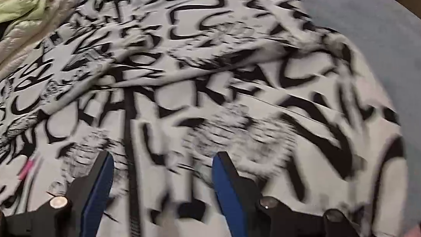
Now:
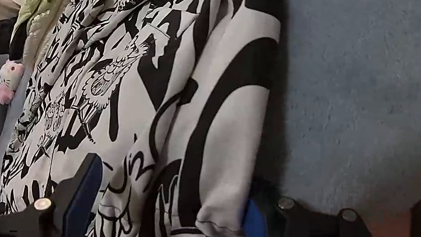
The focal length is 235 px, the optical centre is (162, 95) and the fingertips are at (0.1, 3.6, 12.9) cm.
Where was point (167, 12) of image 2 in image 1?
[278, 93]
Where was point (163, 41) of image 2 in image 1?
[319, 126]
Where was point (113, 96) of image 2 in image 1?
[289, 166]
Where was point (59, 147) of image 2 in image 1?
[178, 213]
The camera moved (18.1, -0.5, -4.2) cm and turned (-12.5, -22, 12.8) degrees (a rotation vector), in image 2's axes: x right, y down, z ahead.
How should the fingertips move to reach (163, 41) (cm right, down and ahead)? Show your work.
Same point in image 1: (319, 126)
Lens distortion: too large to triangulate
Depth by eye ≈ 14.1 cm
Right of the camera = (x − centre x) × depth / focal length = (163 − 162) × 14.1 / 235 = 0.1 cm
Down from the camera = (y − centre y) × depth / focal length = (41 − 95) × 14.1 / 235 = -3.2 cm
Offset = (right, down, depth) − fingertips = (0.1, -3.2, 14.1) − (0.1, 3.6, 12.9) = (0.0, -6.8, 1.2) cm
Is that point where the fingertips would close? no
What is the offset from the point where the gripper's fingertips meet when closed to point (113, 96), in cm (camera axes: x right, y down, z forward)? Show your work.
Same point in image 1: (289, 166)
Lens distortion: too large to triangulate
Depth by eye ≈ 14.8 cm
Right of the camera = (x − centre x) × depth / focal length = (113 − 162) × 14.8 / 235 = -3.1 cm
Down from the camera = (y − centre y) × depth / focal length = (96 − 95) × 14.8 / 235 = 0.1 cm
Offset = (right, down, depth) − fingertips = (-3.1, 0.1, 14.8) − (0.1, 3.6, 12.9) = (-3.2, -3.5, 1.9) cm
Is that point where the fingertips would close? no
